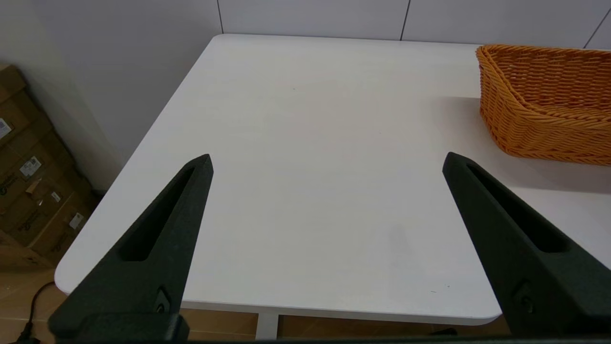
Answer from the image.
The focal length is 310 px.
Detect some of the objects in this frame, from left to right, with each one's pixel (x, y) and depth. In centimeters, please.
1. brown cardboard box: [17, 112]; 87.2 cm
2. brown cardboard box: [17, 149]; 88.7 cm
3. brown cardboard box: [26, 218]; 94.8 cm
4. brown cardboard box: [49, 158]; 98.3 cm
5. brown cardboard box: [51, 243]; 104.5 cm
6. brown wicker basket: [539, 102]; 48.8 cm

